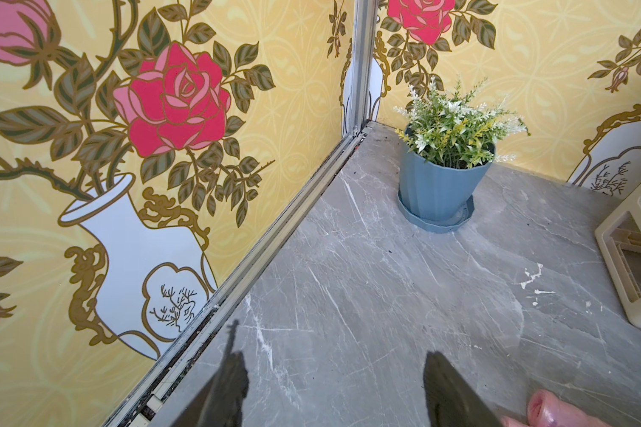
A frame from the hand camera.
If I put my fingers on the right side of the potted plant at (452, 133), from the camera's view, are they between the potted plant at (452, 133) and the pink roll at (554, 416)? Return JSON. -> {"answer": "yes"}
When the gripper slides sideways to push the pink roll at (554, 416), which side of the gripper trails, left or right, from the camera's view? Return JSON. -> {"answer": "left"}
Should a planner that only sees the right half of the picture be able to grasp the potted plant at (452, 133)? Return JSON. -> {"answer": "yes"}
